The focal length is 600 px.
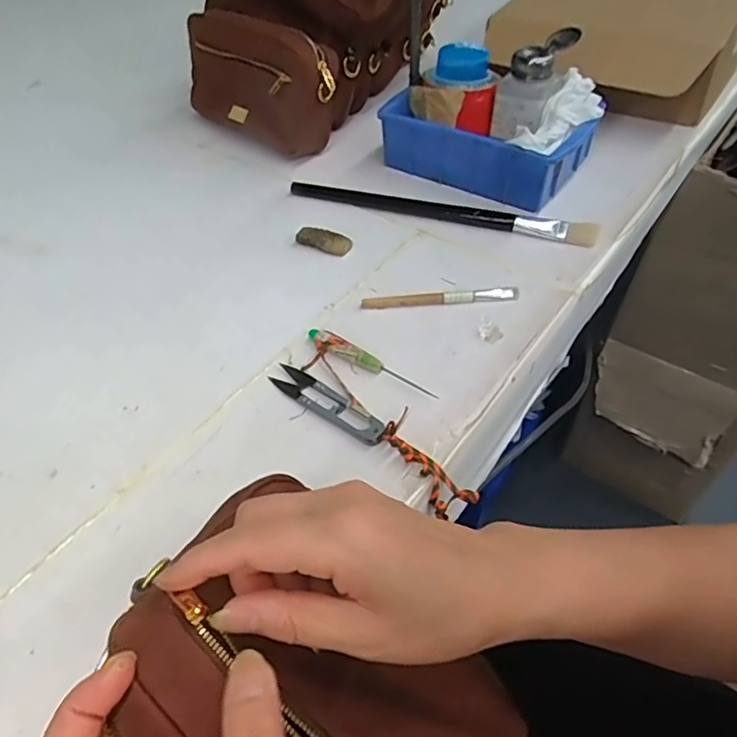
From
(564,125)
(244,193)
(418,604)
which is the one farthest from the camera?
(244,193)

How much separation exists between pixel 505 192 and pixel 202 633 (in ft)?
1.634

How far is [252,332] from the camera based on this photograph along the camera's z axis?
49.5 cm

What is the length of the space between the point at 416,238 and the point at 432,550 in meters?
0.371

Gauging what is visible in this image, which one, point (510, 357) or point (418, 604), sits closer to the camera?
point (418, 604)

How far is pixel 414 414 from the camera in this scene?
0.422 meters

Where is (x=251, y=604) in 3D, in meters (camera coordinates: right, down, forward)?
(-0.047, 0.095, 0.243)

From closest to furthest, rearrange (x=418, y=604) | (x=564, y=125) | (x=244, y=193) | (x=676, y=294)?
(x=418, y=604) < (x=564, y=125) < (x=244, y=193) < (x=676, y=294)

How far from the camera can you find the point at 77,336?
487mm

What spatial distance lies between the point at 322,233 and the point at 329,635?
40.2 cm

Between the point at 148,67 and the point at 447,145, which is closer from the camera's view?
the point at 447,145

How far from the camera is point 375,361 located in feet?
1.473

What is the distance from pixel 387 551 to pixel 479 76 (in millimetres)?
560

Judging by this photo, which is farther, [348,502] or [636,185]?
[636,185]

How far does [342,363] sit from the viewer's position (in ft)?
1.501

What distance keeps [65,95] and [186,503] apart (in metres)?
0.637

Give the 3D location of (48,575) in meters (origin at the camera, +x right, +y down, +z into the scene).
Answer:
(-0.190, 0.122, 0.355)

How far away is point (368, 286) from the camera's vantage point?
0.523 m

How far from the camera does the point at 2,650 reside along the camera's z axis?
0.329m

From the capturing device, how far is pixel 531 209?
23.70 inches

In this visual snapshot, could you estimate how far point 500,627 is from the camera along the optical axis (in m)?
0.245

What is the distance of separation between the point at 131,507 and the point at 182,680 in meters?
0.170

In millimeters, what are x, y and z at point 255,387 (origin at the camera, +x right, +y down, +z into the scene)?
(-85, 14, 450)
